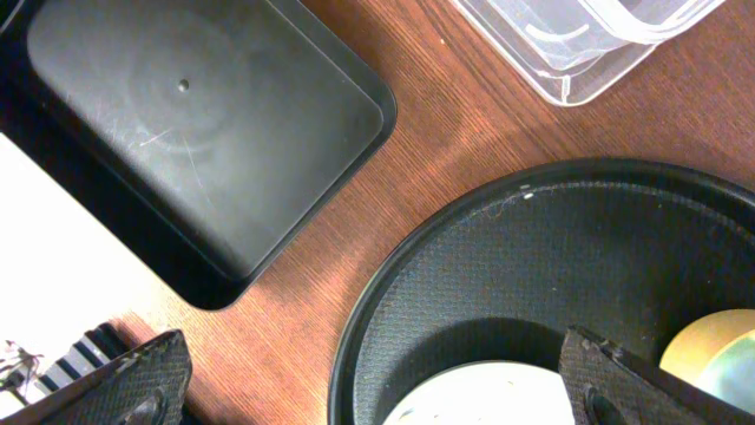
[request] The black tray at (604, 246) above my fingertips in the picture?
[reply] yes
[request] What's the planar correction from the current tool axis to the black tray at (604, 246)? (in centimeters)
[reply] right by 16 cm; down by 6 cm
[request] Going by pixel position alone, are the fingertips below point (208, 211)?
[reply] yes
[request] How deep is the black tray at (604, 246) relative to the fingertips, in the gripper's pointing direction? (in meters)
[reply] 0.16 m
